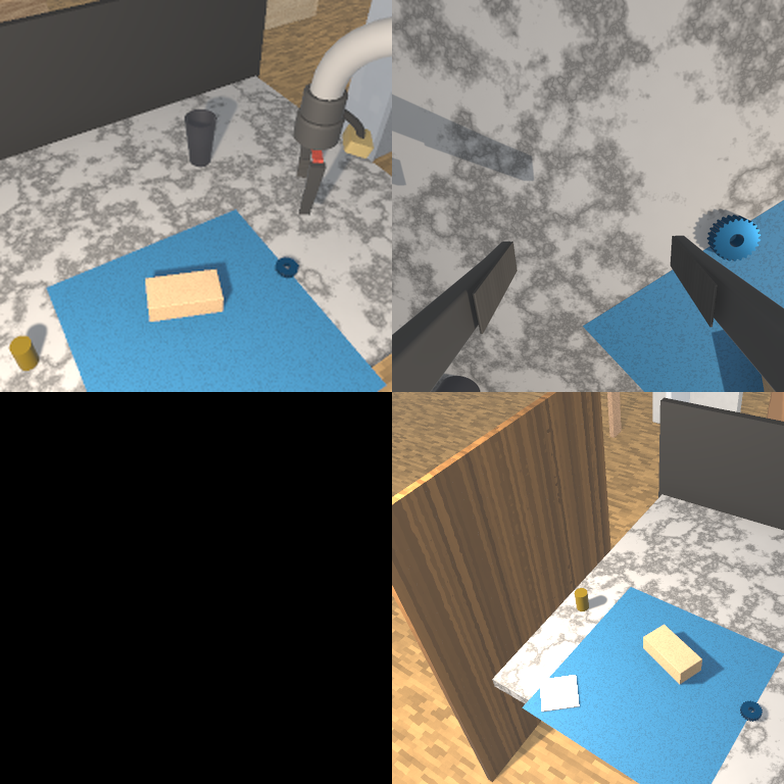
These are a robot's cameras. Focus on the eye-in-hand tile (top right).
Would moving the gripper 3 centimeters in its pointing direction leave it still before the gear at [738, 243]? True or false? True
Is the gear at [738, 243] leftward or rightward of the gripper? Right
